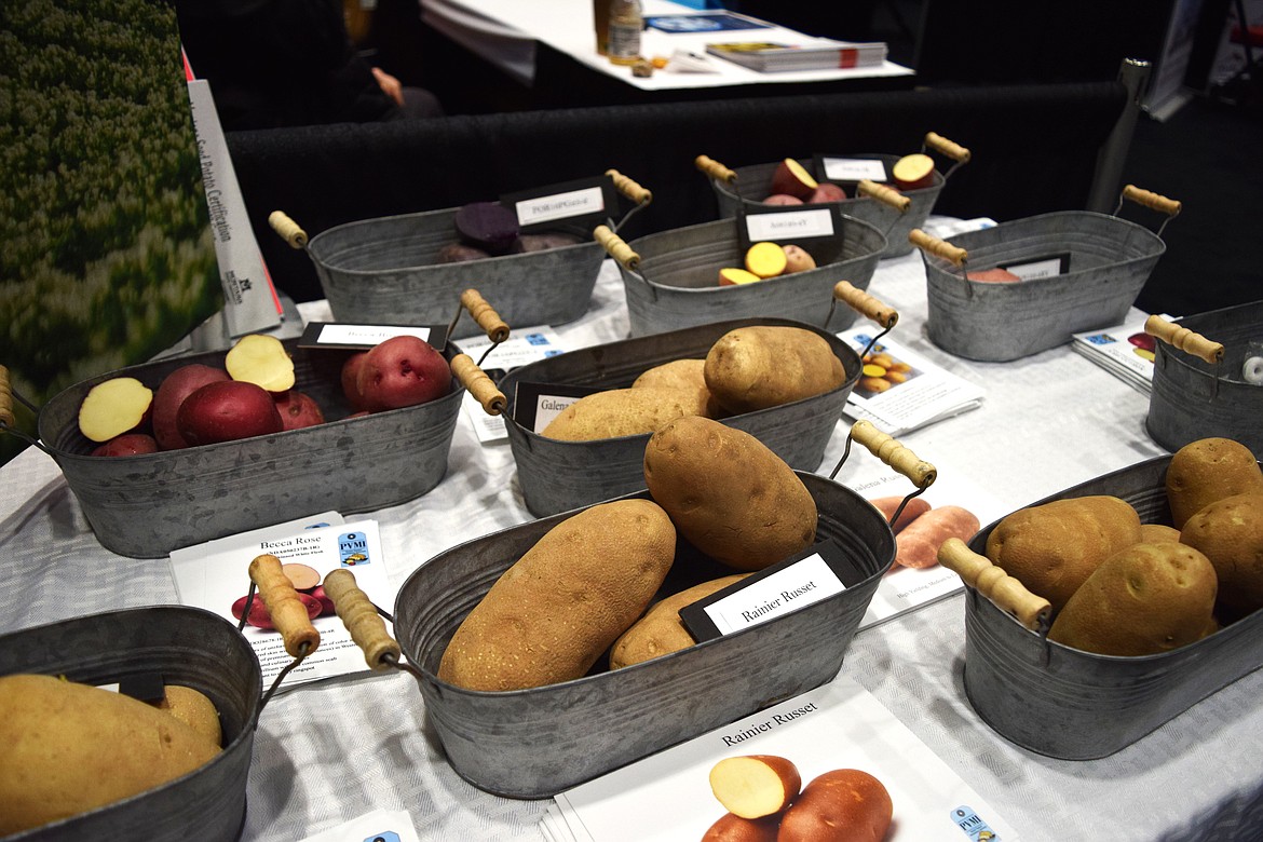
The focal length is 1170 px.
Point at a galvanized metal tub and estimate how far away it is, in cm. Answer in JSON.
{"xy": [637, 692], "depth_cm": 71.3}
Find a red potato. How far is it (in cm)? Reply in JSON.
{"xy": [228, 412], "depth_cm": 91.8}
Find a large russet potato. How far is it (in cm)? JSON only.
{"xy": [565, 598], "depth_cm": 75.4}
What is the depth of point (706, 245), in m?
1.341
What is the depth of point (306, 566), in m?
0.923
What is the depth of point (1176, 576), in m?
0.711
